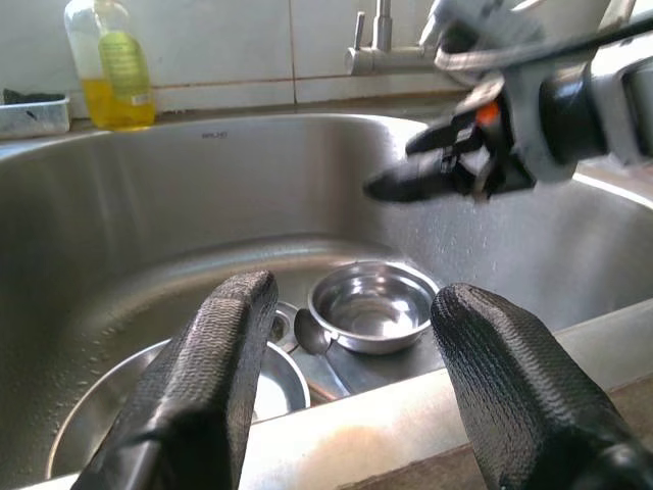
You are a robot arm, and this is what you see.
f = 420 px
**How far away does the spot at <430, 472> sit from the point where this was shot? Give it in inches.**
4.0 inches

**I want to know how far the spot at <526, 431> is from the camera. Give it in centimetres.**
6.2 centimetres

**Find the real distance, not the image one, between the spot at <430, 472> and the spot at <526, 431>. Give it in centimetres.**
4.8 centimetres

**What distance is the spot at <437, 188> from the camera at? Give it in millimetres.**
254 millimetres

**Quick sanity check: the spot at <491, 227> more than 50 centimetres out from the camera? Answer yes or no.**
No

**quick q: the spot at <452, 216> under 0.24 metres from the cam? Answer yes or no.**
No

